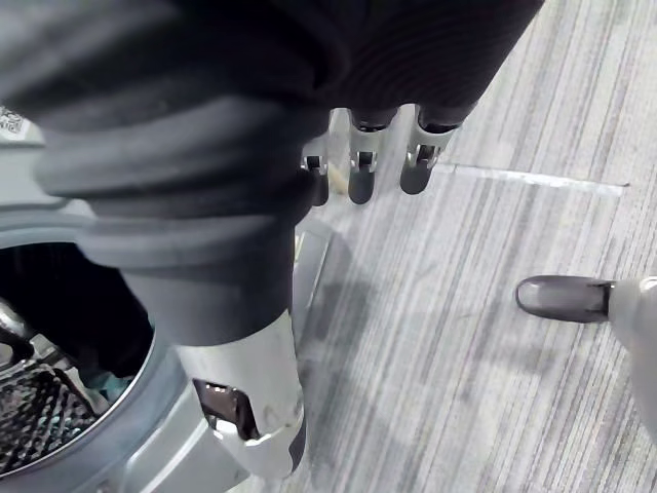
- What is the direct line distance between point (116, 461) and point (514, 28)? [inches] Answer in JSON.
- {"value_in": 21.6}
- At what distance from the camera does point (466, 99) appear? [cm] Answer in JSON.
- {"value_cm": 9.2}
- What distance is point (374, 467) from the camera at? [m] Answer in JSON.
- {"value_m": 0.578}
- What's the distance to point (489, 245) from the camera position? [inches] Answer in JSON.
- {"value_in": 21.8}
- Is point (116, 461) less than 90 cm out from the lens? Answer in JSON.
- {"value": true}
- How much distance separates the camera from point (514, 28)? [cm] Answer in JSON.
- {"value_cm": 6.9}
